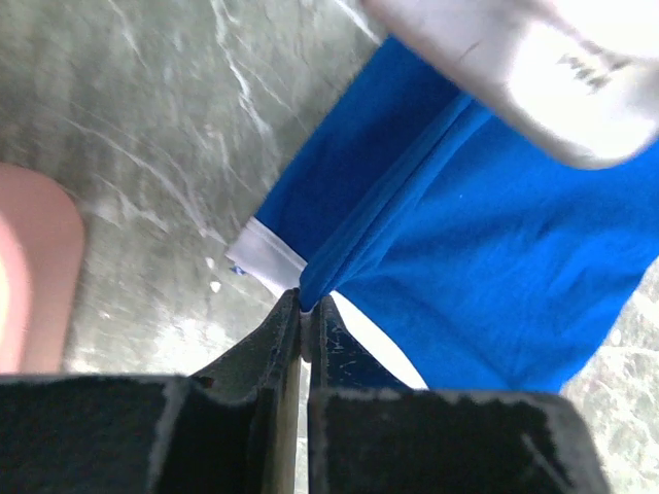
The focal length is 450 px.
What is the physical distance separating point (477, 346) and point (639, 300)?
0.11 meters

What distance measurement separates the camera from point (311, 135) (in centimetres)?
18.7

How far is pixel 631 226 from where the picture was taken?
0.22m

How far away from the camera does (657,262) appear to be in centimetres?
25.1

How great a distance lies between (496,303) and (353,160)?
0.10 meters

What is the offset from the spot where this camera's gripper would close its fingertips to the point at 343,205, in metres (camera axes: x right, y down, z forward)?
(0.012, -0.036, 0.043)

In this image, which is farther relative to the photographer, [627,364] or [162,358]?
[627,364]

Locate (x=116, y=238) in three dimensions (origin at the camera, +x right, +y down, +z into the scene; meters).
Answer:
(-0.085, -0.003, 0.177)

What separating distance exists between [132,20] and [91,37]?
1.6 centimetres

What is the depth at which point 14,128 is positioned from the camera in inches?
6.34

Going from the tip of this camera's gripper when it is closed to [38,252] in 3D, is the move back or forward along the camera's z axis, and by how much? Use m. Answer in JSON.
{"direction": "back", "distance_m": 0.040}

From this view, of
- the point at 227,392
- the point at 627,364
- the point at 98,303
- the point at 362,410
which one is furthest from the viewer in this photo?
the point at 627,364

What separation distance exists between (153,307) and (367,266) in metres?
0.09

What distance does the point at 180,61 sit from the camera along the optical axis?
6.68 inches

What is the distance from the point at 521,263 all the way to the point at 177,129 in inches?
6.59

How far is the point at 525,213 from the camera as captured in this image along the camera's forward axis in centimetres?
21.0

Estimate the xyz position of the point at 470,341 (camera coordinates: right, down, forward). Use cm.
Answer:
(6.9, 4.6, 21.9)

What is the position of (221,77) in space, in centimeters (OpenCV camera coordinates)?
(-4.2, -6.7, 17.5)

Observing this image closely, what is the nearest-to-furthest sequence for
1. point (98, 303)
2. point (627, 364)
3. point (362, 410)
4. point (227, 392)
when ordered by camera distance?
point (362, 410) → point (227, 392) → point (98, 303) → point (627, 364)

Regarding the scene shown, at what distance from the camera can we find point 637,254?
9.06 inches

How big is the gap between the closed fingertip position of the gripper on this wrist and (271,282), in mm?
51

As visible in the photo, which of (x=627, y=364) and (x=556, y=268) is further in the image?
(x=627, y=364)

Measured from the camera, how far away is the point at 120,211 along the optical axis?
0.18 metres

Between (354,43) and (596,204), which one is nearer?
(354,43)

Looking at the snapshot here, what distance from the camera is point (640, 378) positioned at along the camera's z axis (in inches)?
10.54

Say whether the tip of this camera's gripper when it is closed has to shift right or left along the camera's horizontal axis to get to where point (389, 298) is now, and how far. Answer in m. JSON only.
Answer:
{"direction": "right", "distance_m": 0.033}
